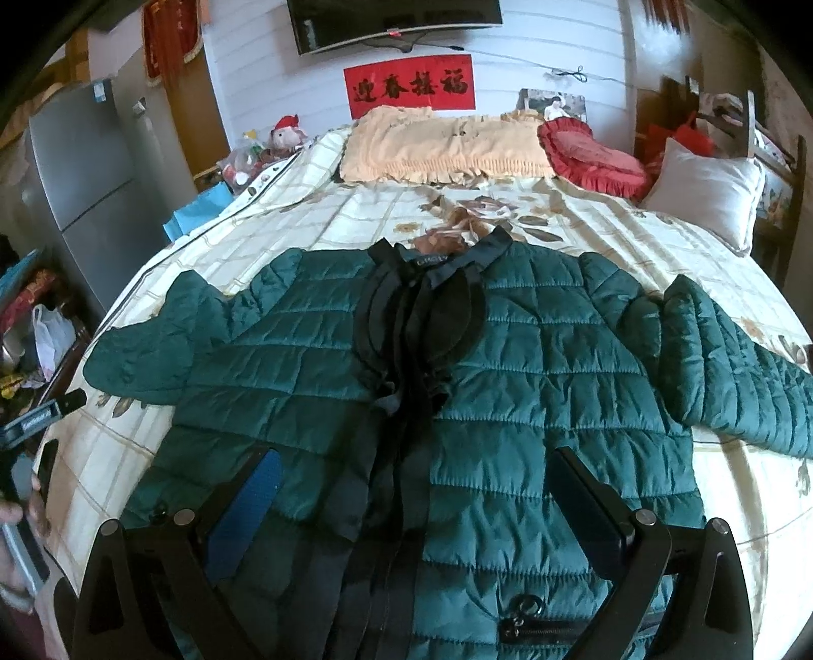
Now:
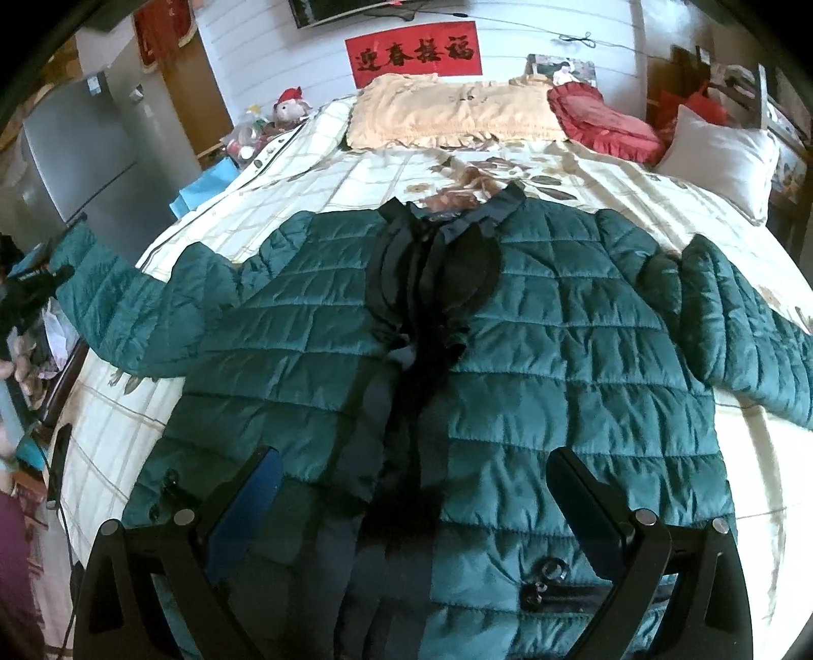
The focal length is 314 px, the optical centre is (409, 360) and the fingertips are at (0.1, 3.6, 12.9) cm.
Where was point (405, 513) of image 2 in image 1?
[389, 551]
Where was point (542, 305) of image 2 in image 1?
[524, 353]
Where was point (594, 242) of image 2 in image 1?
[577, 288]
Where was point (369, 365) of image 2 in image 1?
[356, 410]
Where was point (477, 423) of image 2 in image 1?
[458, 469]
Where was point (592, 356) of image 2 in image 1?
[571, 403]
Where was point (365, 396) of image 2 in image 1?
[352, 440]
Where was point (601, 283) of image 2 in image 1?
[582, 329]
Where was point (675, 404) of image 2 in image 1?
[652, 447]
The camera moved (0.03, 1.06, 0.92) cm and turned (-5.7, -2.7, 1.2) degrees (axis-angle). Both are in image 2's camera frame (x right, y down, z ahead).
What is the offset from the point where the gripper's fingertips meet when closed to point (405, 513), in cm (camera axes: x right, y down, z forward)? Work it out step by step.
In image 1: (389, 551)
Lens distortion: too large to triangulate
Depth: about 15.0 cm
Right of the camera: about -0.2 cm
Down from the camera: about 8.0 cm
From the fingertips = (right, down, depth) - fingertips = (-0.2, 8.0, 15.0) - (0.1, 3.6, 12.9) = (-0.3, 4.4, 2.1) cm
Between the fingers? no
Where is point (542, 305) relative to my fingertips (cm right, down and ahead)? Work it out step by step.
In image 1: (524, 353)
Lens distortion: too large to triangulate
Depth: about 22.3 cm
Right of the camera: about 10.2 cm
Down from the camera: about -4.2 cm
From the fingertips = (right, down, depth) - fingertips = (10.2, -4.2, 22.3) - (0.1, 3.6, 12.9) = (10.1, -7.8, 9.4) cm
Between the fingers? no
